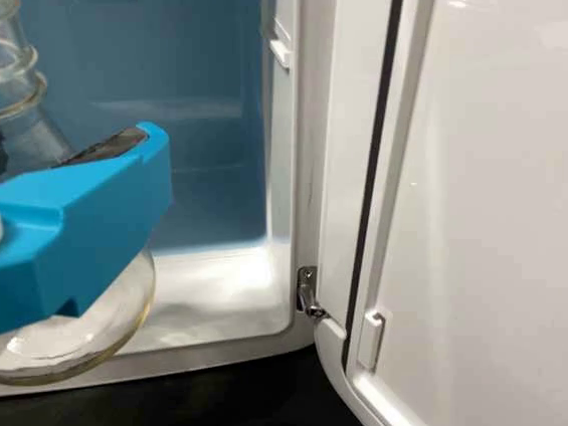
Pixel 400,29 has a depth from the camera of 5.7 in.
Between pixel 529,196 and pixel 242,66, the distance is 11.1 in.
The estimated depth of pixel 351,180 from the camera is 7.4 in.
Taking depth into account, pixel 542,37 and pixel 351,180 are 3.5 in apart.
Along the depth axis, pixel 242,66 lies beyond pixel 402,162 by 7.8 in.
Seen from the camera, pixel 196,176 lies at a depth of 16.1 in.
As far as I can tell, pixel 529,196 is 5.1 in from the camera.
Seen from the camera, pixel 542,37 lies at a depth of 4.5 in.
